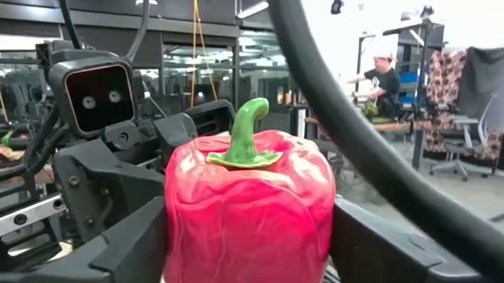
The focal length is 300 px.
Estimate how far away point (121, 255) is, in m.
0.065
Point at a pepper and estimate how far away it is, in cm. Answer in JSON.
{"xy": [249, 227], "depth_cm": 8.7}
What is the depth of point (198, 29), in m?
4.339
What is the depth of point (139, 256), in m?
0.074
